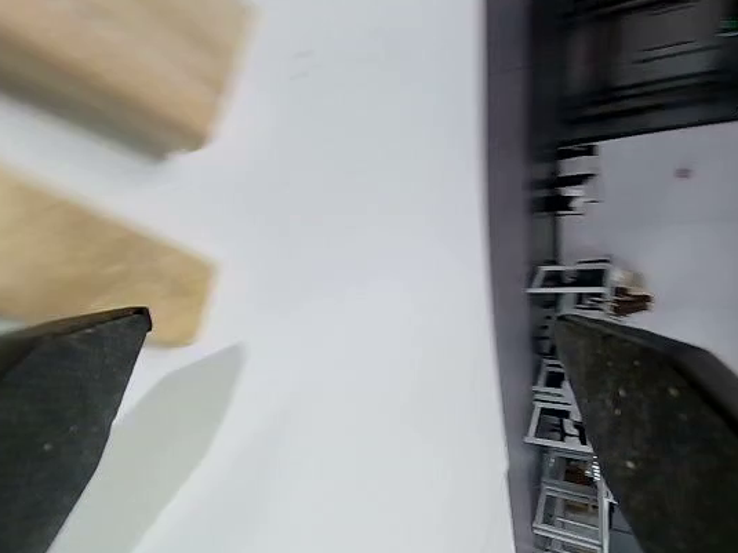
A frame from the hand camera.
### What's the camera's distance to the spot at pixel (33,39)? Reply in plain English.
Approximately 81 millimetres.

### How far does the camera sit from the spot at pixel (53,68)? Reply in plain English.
Approximately 86 millimetres.

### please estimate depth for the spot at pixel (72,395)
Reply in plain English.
Estimated at 69 millimetres.

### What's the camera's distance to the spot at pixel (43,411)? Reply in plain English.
About 62 millimetres.

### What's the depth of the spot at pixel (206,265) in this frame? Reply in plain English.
The spot at pixel (206,265) sits about 123 millimetres away.

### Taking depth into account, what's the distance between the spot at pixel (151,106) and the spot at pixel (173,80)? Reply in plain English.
Straight line: 10 millimetres.

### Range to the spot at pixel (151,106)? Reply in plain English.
It's roughly 101 millimetres from the lens.

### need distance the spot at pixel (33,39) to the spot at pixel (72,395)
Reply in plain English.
Best guess: 69 millimetres.

